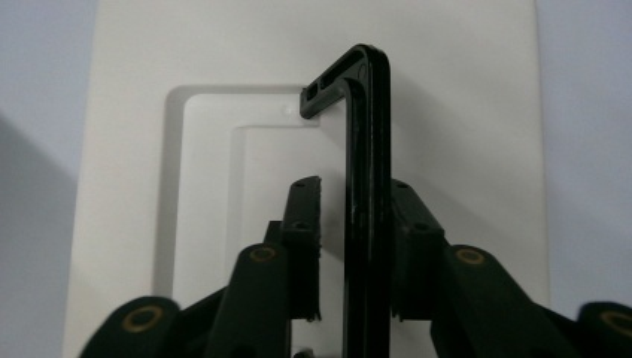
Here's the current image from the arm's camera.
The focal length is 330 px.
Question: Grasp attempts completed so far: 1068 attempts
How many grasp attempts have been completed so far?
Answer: 1068 grasp attempts have been completed so far.

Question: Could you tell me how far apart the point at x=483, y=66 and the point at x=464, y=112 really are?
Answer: 2.1 centimeters

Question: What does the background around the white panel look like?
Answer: It is a plain, pale bluish-grey surface.

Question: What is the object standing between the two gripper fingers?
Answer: It is a black angular frame or handle-like piece with a bent top.

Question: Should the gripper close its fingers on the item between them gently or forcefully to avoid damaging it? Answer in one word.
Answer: Gently

